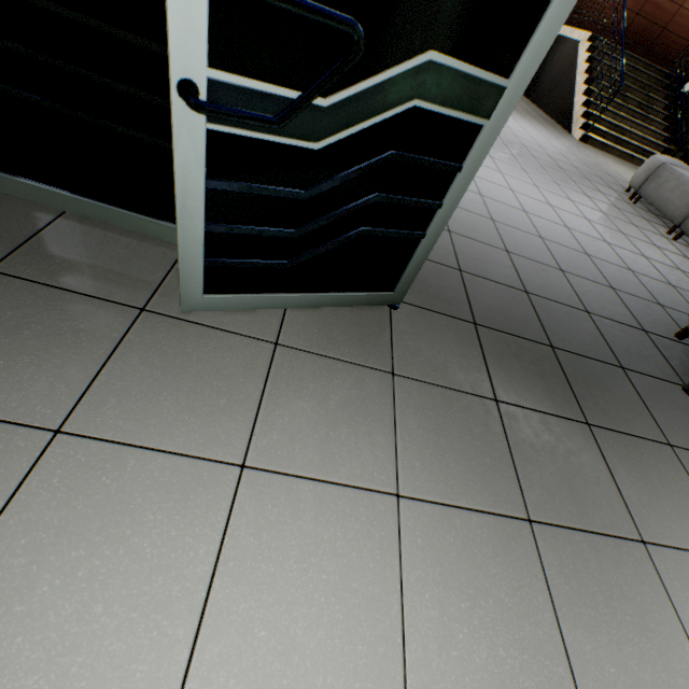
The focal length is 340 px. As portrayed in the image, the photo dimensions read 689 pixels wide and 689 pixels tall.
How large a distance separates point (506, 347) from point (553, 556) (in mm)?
989

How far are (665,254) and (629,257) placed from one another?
39.6 inches

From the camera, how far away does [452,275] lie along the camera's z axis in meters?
2.16

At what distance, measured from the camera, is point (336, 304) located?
1.58 meters

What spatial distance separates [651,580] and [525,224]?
2844 mm

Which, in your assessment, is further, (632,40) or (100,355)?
(632,40)

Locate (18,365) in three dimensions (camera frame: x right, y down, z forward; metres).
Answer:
(-0.96, 0.06, 1.01)

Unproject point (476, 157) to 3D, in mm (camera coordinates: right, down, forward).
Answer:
(470, -665, 1227)

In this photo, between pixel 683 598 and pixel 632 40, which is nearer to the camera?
pixel 683 598

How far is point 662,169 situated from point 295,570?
6930 millimetres

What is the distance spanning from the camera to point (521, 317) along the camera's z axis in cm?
209

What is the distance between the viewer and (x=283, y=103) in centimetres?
89

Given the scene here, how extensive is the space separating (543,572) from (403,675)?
568 millimetres

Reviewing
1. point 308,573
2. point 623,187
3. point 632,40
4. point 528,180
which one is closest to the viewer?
point 308,573

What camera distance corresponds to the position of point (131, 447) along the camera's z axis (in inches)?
38.1

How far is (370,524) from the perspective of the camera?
1.03 m

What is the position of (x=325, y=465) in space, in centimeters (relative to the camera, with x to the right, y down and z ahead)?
(-6, 39, 111)

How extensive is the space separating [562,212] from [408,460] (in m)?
3.89

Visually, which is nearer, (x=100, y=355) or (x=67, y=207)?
(x=100, y=355)

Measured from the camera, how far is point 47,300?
118cm

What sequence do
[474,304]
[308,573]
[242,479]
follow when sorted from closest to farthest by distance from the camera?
[308,573], [242,479], [474,304]

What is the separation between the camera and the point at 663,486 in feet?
5.00

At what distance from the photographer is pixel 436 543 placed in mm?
1057
